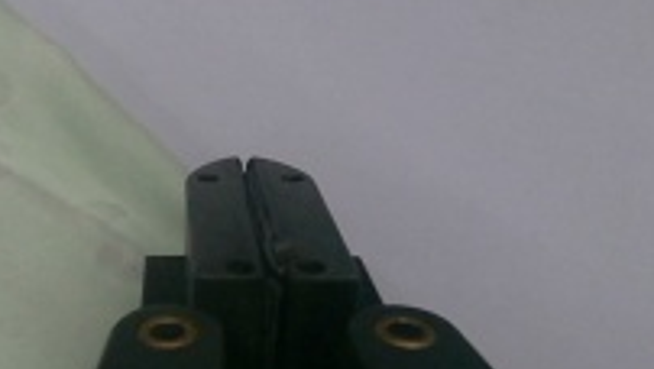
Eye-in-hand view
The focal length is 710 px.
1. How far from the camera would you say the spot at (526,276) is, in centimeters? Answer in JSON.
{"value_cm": 13.2}
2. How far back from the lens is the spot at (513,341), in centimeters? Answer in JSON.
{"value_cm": 12.4}
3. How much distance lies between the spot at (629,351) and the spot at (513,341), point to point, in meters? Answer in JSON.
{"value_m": 0.020}
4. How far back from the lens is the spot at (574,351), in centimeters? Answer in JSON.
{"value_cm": 12.6}
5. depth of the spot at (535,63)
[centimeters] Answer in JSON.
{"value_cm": 16.1}
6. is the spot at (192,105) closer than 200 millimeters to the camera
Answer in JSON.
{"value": true}
